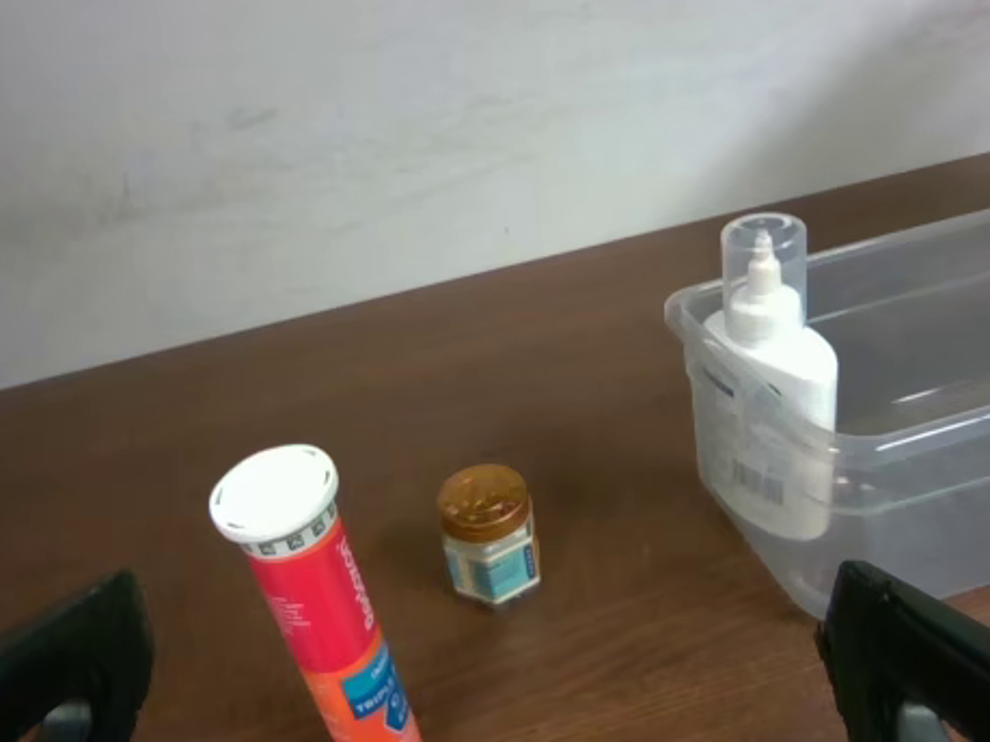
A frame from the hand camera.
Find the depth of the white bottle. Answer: 10.5 in
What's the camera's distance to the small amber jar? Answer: 11.6 in
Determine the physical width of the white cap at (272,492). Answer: 1.3 in
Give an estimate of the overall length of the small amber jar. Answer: 2.4 in
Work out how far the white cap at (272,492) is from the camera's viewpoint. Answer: 7.0 in
